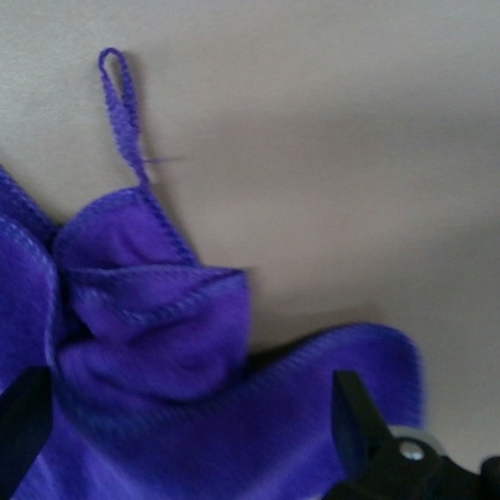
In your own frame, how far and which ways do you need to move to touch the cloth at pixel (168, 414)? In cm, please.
left 0.9 centimetres, then down 1.0 centimetres, then back 0.5 centimetres
